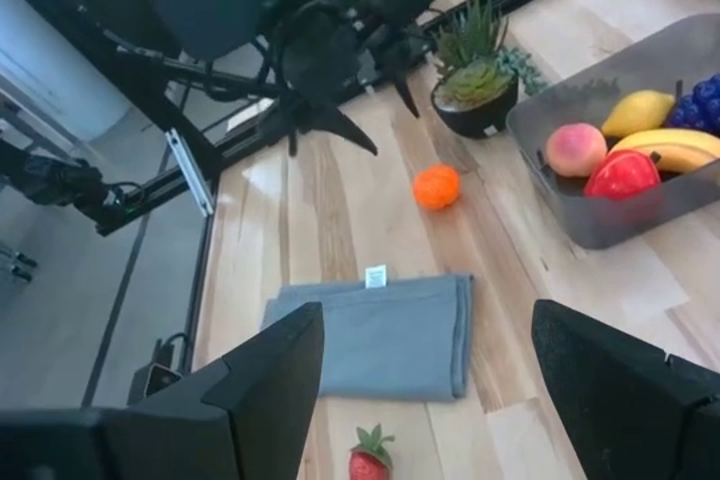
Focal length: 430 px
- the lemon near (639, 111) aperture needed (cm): 3.7
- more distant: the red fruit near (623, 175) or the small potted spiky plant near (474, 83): small potted spiky plant
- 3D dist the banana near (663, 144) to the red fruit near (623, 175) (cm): 5.7
